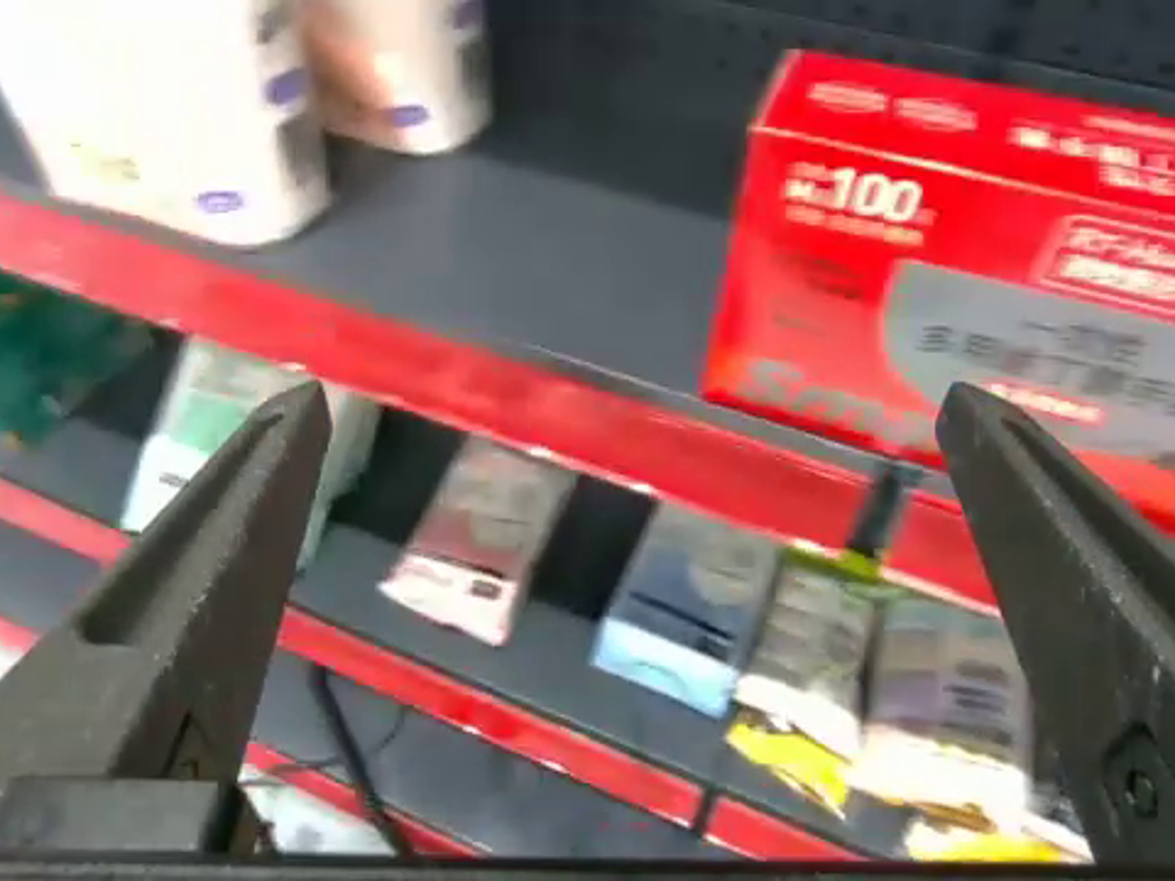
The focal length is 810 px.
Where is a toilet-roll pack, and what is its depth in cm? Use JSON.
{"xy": [155, 99], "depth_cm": 36.1}
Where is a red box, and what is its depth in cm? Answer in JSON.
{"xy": [1061, 270], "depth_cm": 24.9}
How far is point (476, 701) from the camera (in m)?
0.689
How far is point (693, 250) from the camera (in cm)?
41.7
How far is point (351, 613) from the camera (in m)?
0.733
